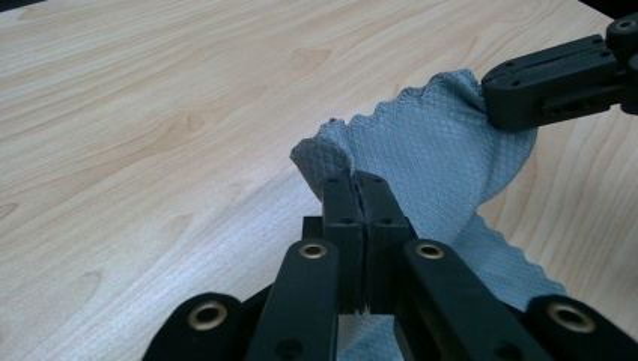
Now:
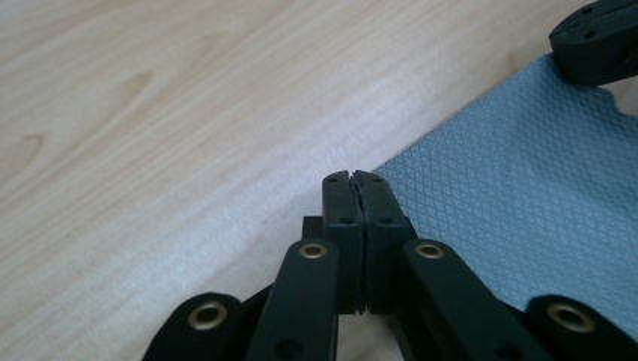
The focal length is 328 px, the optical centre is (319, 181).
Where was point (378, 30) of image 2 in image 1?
hidden
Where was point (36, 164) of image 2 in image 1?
[97, 300]
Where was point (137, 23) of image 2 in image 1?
[176, 167]
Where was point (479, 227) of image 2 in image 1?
hidden
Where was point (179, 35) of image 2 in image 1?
[213, 181]
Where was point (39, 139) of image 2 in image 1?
[98, 275]
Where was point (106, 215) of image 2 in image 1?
hidden
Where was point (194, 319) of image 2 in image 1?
on the gripper
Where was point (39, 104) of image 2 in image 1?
[95, 242]
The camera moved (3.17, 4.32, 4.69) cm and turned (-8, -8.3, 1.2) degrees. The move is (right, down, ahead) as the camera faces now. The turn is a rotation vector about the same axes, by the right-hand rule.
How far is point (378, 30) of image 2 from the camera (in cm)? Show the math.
Match in image 1: hidden, so can't triangulate
Depth by eye ≈ 15.2 cm
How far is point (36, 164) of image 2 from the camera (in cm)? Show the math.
Match in image 1: (97, 300)
Lens distortion: small
With the camera's turn undone = (97, 300) rotated by (8, 8.3, -1.2) degrees = (169, 247)
Disparity in x = 169 - 36 = 133 px
Pixels from centre = 169 - 319 = -150 px
Depth = (focal length · move right - pixels from centre · move ahead) / disparity = (328 · 3.17 - (-150) · 4.69) / 133 = (1039.76 - (-703.5)) / 133 = 1743.26 / 133 = 13.1 cm
